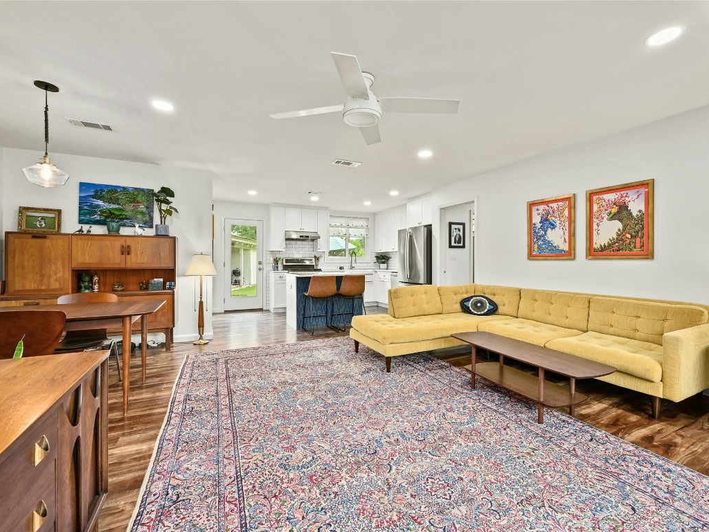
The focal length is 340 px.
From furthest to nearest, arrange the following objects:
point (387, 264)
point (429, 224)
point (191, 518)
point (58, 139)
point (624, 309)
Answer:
point (387, 264)
point (429, 224)
point (58, 139)
point (624, 309)
point (191, 518)

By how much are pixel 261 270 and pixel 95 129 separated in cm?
493

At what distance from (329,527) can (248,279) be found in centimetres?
712

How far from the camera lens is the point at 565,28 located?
1.97 metres

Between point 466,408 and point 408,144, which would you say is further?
point 408,144

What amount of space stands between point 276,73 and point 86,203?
362 cm

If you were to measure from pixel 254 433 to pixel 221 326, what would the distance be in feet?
13.7

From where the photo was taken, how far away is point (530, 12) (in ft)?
6.04

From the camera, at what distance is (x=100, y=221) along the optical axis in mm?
4600

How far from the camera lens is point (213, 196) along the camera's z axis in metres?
7.23

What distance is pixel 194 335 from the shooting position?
5.17 meters

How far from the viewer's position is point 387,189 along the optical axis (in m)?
6.42

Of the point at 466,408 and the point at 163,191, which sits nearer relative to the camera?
the point at 466,408

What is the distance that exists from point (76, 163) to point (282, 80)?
11.8ft

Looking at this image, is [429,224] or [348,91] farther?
[429,224]

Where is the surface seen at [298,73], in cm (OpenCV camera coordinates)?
(-40, -140, 248)

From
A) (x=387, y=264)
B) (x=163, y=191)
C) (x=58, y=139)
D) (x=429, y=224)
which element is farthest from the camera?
(x=387, y=264)

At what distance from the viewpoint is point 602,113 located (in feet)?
10.1

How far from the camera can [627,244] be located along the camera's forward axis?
11.4 ft

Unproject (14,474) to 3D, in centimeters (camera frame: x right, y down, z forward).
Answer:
(-79, 48, 81)

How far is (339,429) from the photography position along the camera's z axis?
236 centimetres

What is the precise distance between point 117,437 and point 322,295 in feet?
11.2

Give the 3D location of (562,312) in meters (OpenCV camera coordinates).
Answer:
(2.41, 0.54, 3.83)
